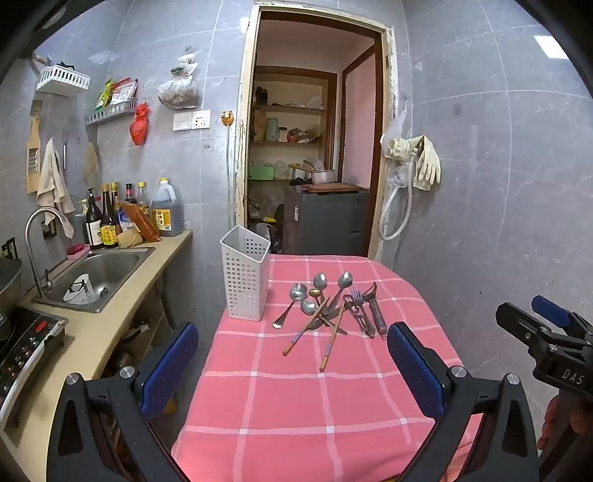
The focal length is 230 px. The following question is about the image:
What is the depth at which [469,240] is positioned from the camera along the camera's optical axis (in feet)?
2.228

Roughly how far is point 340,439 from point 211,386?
196 millimetres

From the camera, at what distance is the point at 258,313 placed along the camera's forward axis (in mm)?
453

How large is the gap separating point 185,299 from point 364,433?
43.78 inches

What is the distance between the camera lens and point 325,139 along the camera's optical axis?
2055 millimetres

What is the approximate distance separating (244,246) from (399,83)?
45.03 inches

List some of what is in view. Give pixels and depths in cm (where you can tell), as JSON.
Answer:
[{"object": "white perforated plastic utensil holder", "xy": [246, 274], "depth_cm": 41.6}, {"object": "steel sink", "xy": [100, 274], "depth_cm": 68.3}, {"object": "curved tap", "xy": [27, 241]}, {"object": "beige counter", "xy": [111, 314], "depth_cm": 39.1}, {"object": "open doorway", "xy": [314, 148], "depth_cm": 219.6}, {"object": "steel fork", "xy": [357, 297], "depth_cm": 55.2}]

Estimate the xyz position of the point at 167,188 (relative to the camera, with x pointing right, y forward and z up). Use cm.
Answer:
(-53.1, 83.3, 29.7)

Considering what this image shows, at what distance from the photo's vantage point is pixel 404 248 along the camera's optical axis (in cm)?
111.6

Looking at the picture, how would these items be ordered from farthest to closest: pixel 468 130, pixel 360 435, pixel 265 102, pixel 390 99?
pixel 265 102, pixel 390 99, pixel 468 130, pixel 360 435

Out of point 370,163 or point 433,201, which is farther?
point 370,163

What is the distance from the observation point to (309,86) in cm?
189.9

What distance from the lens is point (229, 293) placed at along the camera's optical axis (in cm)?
43.8

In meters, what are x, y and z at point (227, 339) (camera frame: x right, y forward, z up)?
(-0.122, 0.395, -0.150)

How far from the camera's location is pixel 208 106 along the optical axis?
78.2 centimetres

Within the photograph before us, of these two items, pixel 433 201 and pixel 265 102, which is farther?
pixel 265 102

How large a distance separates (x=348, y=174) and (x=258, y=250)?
1642mm

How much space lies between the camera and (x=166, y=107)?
738 mm
